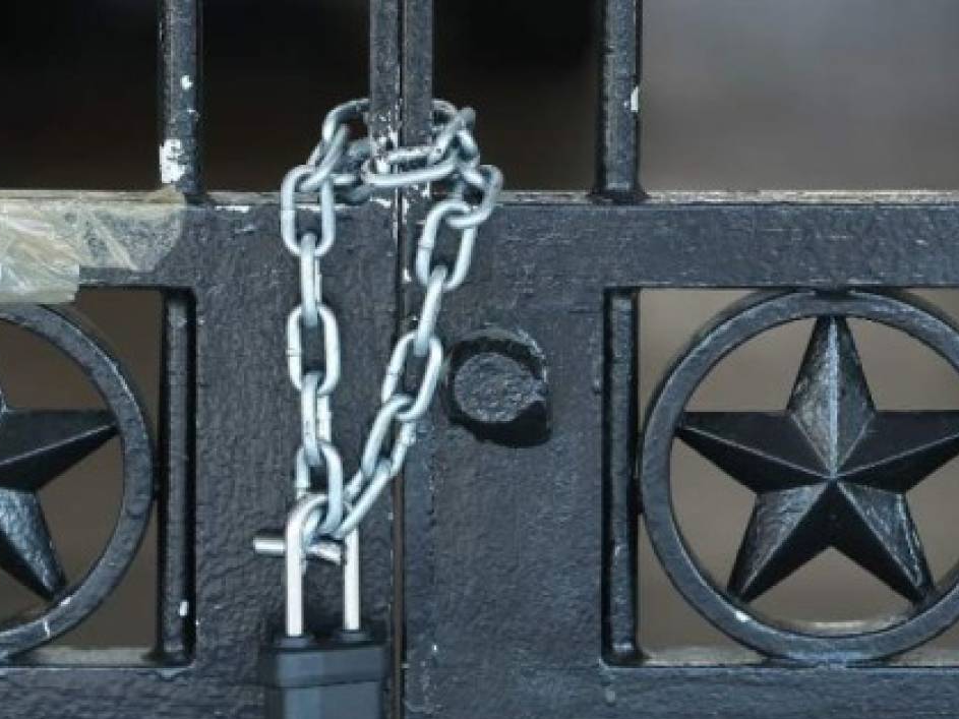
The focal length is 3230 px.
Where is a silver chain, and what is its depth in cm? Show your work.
Pixel: (437, 275)
Endpoints: (332, 538), (434, 103)
Apparent span = √((434 - 332)² + (538 - 103)²) = 447 px
Real span ≈ 18.3 cm
Depth = focal length × real span / apparent span = 3230 × 18.3 / 447 = 132.2 cm
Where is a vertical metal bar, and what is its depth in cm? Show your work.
Pixel: (620, 477)
Endpoints: (620, 291), (620, 660)
Apparent span = 660 - 291 = 369 px
Real span ≈ 15.9 cm
Depth = focal length × real span / apparent span = 3230 × 15.9 / 369 = 139.2 cm
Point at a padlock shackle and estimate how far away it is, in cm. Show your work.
Pixel: (297, 560)
Endpoints: (290, 635), (306, 495)
Apparent span = √((306 - 290)² + (635 - 495)²) = 141 px
Real span ≈ 5.7 cm
Depth = focal length × real span / apparent span = 3230 × 5.7 / 141 = 130.6 cm
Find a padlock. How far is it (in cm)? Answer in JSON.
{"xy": [323, 677], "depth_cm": 132.2}
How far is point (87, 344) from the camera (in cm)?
137.2
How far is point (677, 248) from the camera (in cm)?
136.8
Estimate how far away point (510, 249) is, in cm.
136.9
